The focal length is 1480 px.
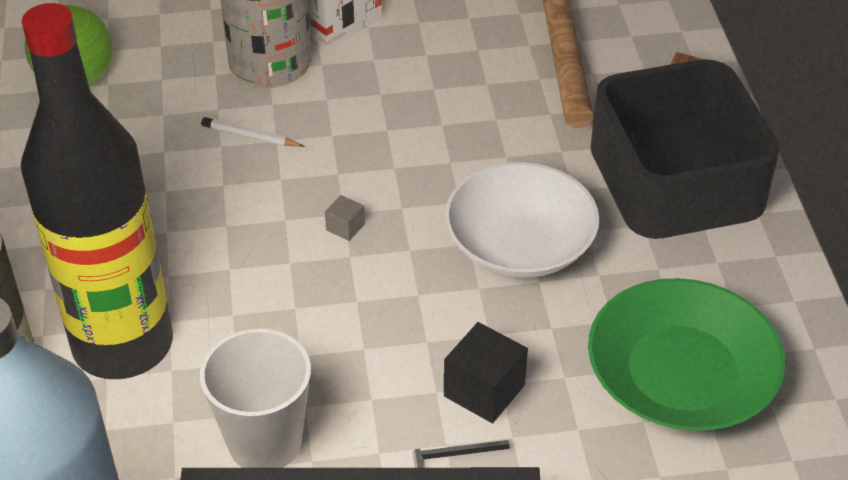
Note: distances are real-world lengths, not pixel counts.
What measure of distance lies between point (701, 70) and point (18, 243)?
57.3 cm

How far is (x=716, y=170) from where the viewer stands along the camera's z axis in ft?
3.73

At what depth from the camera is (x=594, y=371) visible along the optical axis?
3.458ft

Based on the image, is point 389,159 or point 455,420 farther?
point 389,159

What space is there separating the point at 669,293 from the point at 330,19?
0.41 meters

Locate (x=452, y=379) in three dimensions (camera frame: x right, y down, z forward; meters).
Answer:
(0.020, 0.099, 1.046)

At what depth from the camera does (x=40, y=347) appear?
754mm

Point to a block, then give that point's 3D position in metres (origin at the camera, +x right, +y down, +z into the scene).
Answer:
(345, 217), at (-0.062, -0.018, 1.160)

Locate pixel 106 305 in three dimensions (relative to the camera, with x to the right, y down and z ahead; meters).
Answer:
(-0.219, 0.045, 1.019)

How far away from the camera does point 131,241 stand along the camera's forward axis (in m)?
0.99

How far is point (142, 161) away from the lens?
123.7 centimetres

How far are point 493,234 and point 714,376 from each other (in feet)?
0.69

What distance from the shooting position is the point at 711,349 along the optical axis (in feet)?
3.58

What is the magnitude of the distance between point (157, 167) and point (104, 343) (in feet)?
0.75

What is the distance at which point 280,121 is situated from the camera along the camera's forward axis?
1271mm

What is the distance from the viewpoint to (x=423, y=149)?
124.7 centimetres

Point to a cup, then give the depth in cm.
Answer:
(257, 386), 103.6 cm

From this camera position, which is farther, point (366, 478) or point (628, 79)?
point (628, 79)

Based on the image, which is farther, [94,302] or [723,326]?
[723,326]
